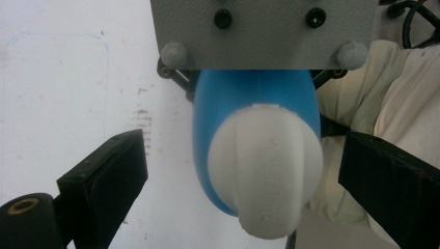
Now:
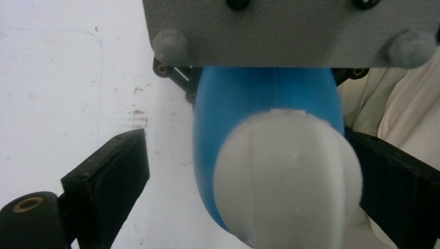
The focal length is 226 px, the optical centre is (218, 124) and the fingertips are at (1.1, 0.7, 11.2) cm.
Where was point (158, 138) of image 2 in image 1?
[161, 136]
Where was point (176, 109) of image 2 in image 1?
[179, 108]
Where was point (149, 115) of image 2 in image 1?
[153, 115]
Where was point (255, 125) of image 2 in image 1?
[239, 116]
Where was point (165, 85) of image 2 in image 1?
[167, 86]
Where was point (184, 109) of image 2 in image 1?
[185, 108]
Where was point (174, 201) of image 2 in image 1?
[177, 197]
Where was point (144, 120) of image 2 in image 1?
[148, 120]
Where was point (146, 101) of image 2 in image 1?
[150, 101]
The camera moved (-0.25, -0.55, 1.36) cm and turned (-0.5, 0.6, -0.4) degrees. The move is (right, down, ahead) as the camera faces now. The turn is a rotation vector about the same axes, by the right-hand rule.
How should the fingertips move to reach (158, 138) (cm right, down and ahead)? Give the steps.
Match in image 1: (161, 136)
Lens distortion: small
Corrected for the turn = (161, 136) rotated by (0.5, -0.6, 0.4) degrees = (158, 134)
Shift in y = 134 - 138 = -4 px, too small to triangulate
Estimated depth ≈ 33.8 cm
Right of the camera ≈ -9.1 cm
Down from the camera ≈ 2.2 cm
Offset = (right, down, depth) - fingertips = (-9.1, 2.2, 33.8) - (1.1, 0.7, 11.2) = (-10.2, 1.5, 22.6) cm
Between the fingers? no
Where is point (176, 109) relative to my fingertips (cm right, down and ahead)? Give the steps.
Match in image 1: (179, 108)
Lens distortion: small
Corrected for the turn = (179, 108) rotated by (0.5, -0.6, 0.4) degrees = (177, 106)
Shift in y = 106 - 109 = -3 px, too small to triangulate
Estimated depth ≈ 33.5 cm
Right of the camera = (x - centre x) · depth / focal length = (176 - 218) · 33.5 / 226 = -6.2 cm
Down from the camera = (y - centre y) · depth / focal length = (109 - 124) · 33.5 / 226 = -2.2 cm
Offset = (right, down, depth) - fingertips = (-6.2, -2.2, 33.5) - (1.1, 0.7, 11.2) = (-7.3, -2.9, 22.3) cm
Between the fingers? no
